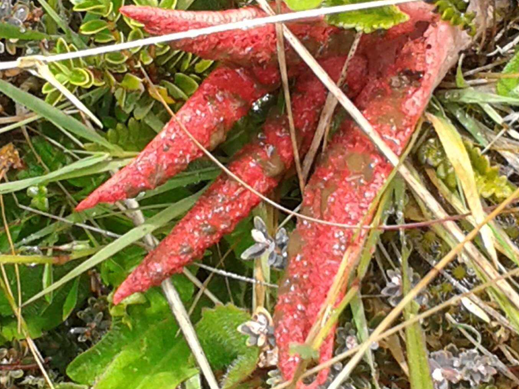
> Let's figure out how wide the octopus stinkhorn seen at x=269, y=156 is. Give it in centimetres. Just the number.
7.1
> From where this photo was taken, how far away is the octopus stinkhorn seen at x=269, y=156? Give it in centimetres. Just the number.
19.1
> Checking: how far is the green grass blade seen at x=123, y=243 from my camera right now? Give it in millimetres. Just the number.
198
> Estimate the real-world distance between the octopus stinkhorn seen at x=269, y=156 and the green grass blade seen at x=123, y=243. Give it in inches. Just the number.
1.2
